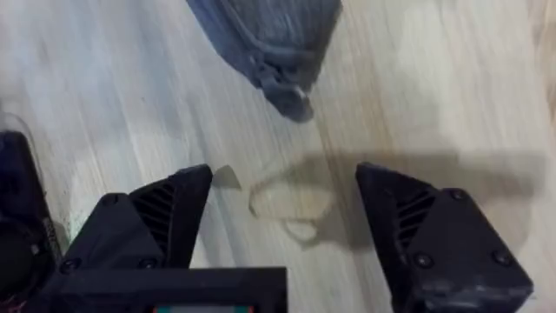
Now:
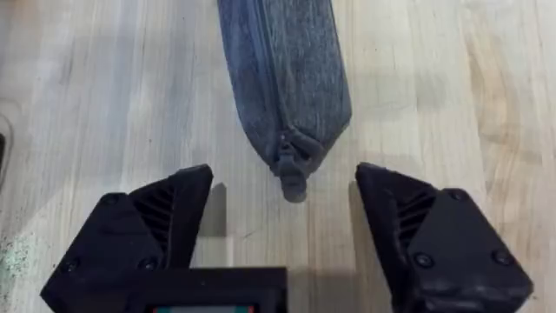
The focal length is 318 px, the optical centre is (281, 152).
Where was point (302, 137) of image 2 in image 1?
[276, 51]
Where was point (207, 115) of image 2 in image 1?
[186, 54]
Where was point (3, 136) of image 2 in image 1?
[21, 133]
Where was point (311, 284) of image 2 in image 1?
[339, 198]
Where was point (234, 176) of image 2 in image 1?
[233, 111]
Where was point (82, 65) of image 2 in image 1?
[53, 41]
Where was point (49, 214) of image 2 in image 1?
[87, 191]
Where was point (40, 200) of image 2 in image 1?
[75, 181]
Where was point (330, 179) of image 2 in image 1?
[334, 85]
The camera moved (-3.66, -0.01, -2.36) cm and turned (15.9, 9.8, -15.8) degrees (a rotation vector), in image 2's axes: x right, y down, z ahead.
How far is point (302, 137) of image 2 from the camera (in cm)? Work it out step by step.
Match in image 1: (276, 51)
Lens distortion: small
Without the rotation = (276, 51) rotated by (-15.9, -9.8, 15.8) degrees = (238, 136)
Parallax in x = 238 - 302 = -64 px
Pixels from centre = 238 - 281 = -43 px
Depth = (focal length * move right - pixels from centre * move ahead) / parallax = (318 * (-3.66) - (-43) * (-2.36)) / (-64) = (-1163.88 - 101.48) / (-64) = -1265.36 / (-64) = 19.8 cm
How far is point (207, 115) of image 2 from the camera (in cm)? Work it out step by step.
Match in image 1: (186, 54)
Lens distortion: small
Without the rotation = (186, 54) rotated by (-15.9, -9.8, 15.8) degrees = (150, 112)
Parallax in x = 150 - 207 = -57 px
Pixels from centre = 150 - 281 = -131 px
Depth = (focal length * move right - pixels from centre * move ahead) / parallax = (318 * (-3.66) - (-131) * (-2.36)) / (-57) = (-1163.88 - 309.16) / (-57) = -1473.04 / (-57) = 25.8 cm
